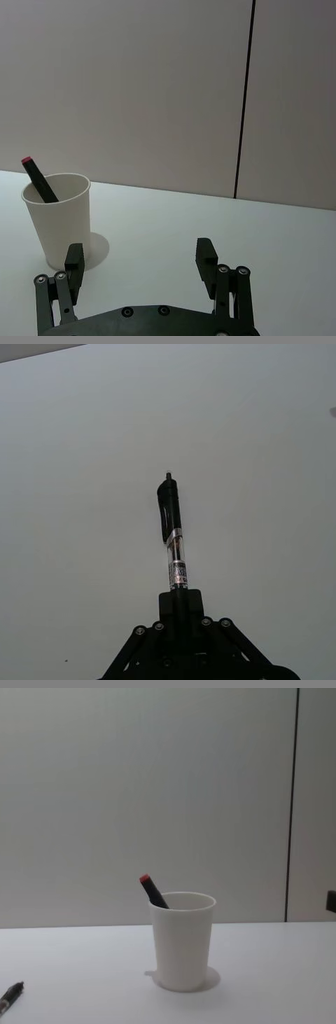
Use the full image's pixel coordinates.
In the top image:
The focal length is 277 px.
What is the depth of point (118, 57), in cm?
49.9
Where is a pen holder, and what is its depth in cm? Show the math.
Position in the image: (61, 224)
Edge pixels: (33, 222), (90, 220)
Span in the image = √((90 − 33)² + (222 − 220)²) = 57 px
Physical span ≈ 7.2 cm
Depth = focal length × physical span ÷ span in the image = 277 × 7.2 ÷ 57 = 35.0 cm
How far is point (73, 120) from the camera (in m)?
0.586
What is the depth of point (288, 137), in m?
0.454
